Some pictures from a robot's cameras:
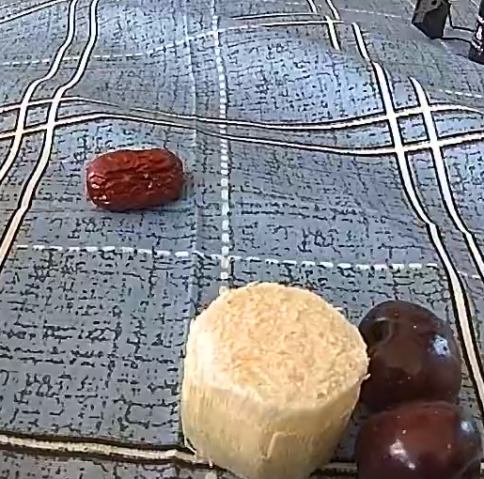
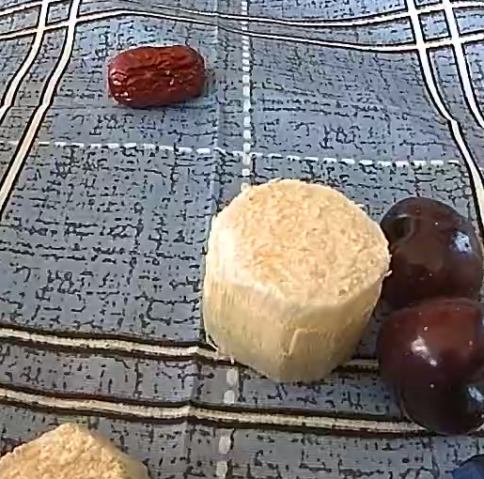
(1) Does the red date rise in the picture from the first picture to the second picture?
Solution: yes
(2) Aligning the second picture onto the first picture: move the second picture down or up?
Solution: down
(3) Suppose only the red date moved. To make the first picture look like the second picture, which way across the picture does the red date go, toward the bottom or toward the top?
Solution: toward the top
